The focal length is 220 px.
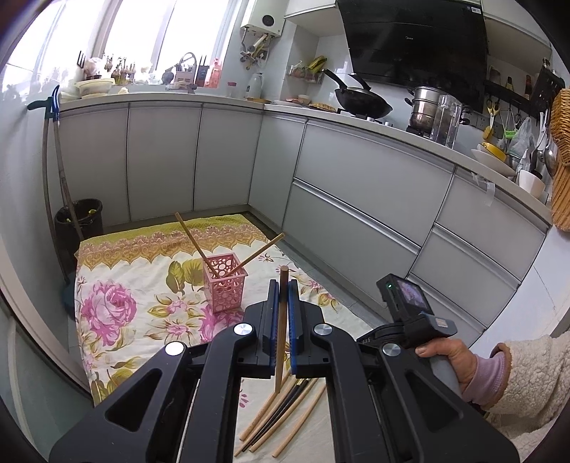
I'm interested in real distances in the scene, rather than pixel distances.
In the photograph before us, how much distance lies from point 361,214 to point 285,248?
0.55 m

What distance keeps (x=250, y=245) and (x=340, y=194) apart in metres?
0.49

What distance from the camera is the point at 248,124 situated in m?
1.22

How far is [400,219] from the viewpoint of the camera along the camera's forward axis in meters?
0.76

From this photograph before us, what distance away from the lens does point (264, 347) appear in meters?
0.07

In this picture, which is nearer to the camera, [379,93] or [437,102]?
[437,102]

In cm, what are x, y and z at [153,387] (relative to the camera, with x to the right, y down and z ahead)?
(-4.2, 5.0, 4.8)

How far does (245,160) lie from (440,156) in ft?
3.68

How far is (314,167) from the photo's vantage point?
1.04 m

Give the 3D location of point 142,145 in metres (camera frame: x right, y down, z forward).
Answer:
(-0.726, -0.447, 0.879)

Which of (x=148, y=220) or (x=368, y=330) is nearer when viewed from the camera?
(x=368, y=330)

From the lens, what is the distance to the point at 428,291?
0.70m

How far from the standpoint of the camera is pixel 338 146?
0.91 m

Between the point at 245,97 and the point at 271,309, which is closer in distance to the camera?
the point at 271,309

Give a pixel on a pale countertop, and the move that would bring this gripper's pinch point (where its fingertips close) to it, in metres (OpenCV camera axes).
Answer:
[409, 137], offset (0.443, -0.376, 0.511)

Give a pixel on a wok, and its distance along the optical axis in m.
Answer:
(360, 101), 0.937 m

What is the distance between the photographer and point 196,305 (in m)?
0.44

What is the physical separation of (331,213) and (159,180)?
93.0cm

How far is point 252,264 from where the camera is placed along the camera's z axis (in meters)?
0.61
